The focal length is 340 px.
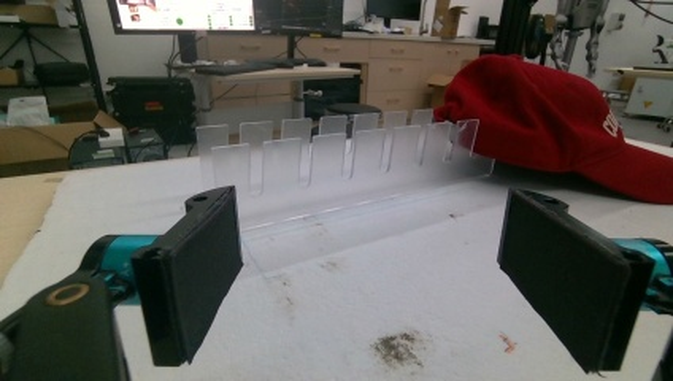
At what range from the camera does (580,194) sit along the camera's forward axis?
1.141 feet

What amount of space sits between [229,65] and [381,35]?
1.59m

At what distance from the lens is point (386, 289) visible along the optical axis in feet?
0.66

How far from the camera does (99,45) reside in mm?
2530

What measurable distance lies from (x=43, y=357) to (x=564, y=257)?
9.6cm

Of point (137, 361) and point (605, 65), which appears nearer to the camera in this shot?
point (137, 361)

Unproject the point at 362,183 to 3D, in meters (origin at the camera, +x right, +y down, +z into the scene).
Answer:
(0.024, -0.005, 0.300)

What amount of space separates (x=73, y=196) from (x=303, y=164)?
0.706 feet

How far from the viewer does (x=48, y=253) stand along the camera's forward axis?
8.75 inches

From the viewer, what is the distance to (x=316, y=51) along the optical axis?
260.2 centimetres

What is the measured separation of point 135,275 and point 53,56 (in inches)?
130.55

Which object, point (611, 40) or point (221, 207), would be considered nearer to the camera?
point (221, 207)

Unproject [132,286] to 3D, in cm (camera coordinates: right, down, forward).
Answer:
(-4.2, 2.0, 7.1)

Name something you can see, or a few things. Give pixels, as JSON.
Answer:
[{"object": "clear plastic rack", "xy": [342, 159]}]

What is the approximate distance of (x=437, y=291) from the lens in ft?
0.66

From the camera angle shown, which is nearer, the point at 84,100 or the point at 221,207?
the point at 221,207

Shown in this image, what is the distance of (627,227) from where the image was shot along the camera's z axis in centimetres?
28.3

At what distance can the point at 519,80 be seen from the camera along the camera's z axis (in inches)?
13.79
